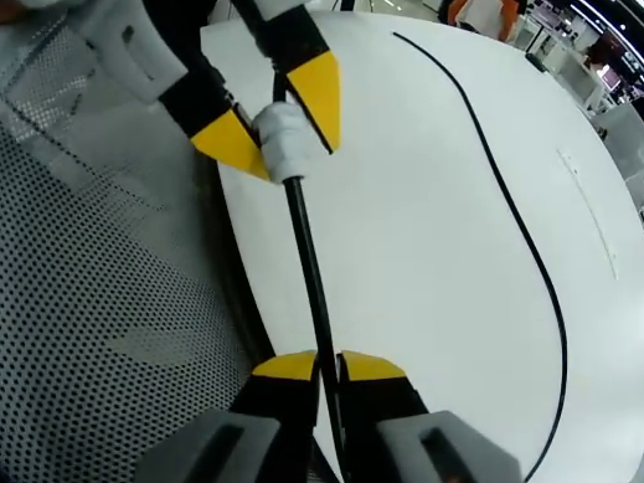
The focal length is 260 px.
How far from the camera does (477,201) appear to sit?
24.9 cm

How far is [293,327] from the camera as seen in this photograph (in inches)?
7.22

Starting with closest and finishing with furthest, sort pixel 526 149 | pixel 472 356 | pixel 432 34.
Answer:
pixel 472 356 → pixel 526 149 → pixel 432 34

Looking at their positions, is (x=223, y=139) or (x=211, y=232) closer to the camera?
(x=223, y=139)

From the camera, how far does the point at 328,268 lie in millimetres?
203

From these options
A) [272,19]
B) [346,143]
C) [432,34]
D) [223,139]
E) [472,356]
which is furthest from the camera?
[432,34]

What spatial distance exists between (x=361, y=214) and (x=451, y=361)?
0.151 meters

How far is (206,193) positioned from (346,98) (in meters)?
0.192

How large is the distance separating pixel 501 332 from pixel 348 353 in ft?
0.623

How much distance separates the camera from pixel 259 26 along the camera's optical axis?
68 mm

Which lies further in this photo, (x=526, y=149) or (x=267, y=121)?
(x=526, y=149)

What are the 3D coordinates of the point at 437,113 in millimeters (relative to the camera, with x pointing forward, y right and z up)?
(295, 152, 170)

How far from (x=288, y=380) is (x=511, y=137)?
443 mm

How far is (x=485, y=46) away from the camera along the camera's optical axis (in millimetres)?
478

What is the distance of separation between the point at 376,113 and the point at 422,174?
93 millimetres

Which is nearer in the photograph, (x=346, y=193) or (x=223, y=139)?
(x=223, y=139)

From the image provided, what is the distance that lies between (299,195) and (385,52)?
394mm

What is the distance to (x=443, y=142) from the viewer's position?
27.5 cm

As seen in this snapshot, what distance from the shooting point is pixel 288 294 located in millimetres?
191

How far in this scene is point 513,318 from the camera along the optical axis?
0.678ft

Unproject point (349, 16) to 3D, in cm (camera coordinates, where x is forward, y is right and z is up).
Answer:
(39.0, 4.9, 46.2)

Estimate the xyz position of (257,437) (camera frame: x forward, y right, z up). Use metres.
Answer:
(0.048, -0.016, -0.046)

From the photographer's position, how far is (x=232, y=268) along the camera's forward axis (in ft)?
0.663
